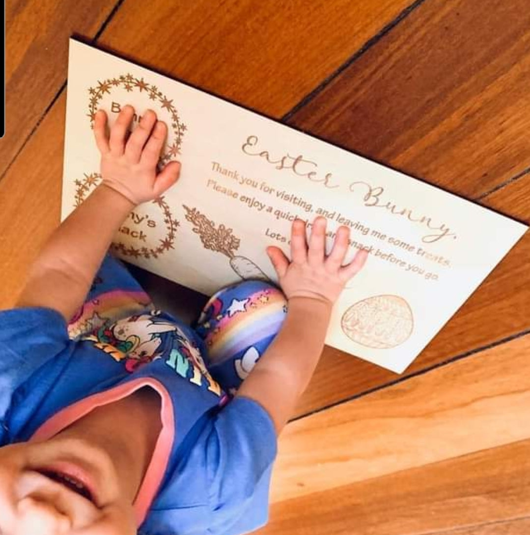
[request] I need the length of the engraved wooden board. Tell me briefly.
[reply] I'd guess 41.0 centimetres.
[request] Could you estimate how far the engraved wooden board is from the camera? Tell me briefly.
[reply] Looks like 100.6 centimetres.
